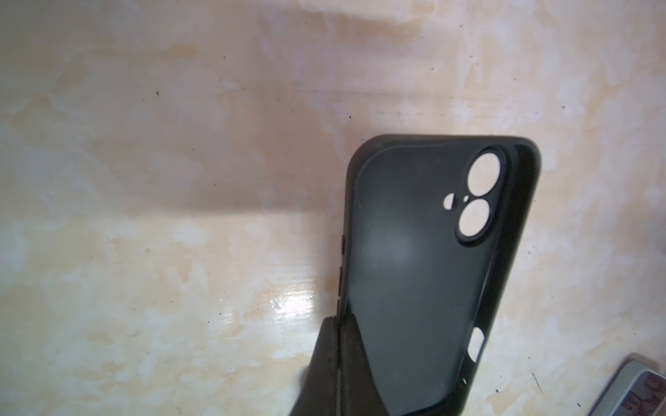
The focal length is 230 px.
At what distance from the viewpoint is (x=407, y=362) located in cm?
11.4

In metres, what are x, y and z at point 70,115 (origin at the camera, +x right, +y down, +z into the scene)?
(-0.122, -0.035, 0.106)

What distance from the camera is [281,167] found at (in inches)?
5.17

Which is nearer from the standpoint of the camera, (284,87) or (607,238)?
(284,87)

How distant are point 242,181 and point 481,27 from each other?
0.545 feet

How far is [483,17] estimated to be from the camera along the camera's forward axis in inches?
5.53

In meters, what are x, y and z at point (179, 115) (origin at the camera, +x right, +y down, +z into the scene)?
(-0.078, -0.039, 0.116)

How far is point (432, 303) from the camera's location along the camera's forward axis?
0.105 meters

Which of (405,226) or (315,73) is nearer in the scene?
(405,226)

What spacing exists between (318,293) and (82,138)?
0.144m

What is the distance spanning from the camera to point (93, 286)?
0.401ft

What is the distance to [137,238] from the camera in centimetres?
12.2

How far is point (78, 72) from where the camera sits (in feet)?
0.341

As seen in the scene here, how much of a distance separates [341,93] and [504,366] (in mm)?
257

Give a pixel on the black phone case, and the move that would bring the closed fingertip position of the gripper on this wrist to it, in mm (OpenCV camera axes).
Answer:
(425, 269), offset (38, -23, 4)

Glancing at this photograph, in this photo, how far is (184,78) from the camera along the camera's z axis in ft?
0.372

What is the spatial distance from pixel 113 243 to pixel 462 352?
189 millimetres
